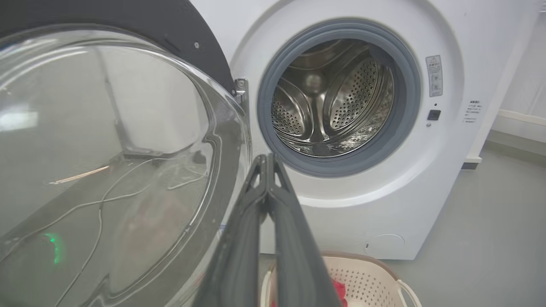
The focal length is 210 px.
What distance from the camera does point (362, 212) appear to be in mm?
553

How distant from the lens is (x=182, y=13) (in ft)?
0.858

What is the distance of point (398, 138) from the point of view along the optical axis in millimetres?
475

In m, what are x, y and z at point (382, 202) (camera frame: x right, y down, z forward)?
(0.286, 0.140, 0.534)

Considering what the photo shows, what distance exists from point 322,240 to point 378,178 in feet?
0.795

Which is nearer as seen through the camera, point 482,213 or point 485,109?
point 485,109

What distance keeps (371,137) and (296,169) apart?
0.209 m

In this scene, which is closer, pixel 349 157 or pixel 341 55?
pixel 349 157

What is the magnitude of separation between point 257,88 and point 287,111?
41.0 cm

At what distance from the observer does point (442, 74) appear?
0.405 metres

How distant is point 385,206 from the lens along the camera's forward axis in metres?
0.539

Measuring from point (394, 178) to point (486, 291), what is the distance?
1.558 ft

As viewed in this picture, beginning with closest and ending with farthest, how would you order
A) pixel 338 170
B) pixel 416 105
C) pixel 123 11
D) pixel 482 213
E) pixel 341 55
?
1. pixel 123 11
2. pixel 416 105
3. pixel 338 170
4. pixel 341 55
5. pixel 482 213

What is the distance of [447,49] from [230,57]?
412 mm

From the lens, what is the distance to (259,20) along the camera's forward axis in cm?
37.7

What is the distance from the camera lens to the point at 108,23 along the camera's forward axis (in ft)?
0.636

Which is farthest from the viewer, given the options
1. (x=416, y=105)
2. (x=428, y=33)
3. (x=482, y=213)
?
(x=482, y=213)

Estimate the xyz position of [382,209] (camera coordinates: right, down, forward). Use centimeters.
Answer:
(29.2, 16.2, 54.4)

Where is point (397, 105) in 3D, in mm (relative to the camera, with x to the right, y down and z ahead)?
(283, -97, 466)

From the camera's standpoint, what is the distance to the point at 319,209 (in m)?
0.556

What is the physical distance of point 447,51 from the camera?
381 millimetres

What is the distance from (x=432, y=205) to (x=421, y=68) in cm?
35.0

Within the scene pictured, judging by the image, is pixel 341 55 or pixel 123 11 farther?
pixel 341 55
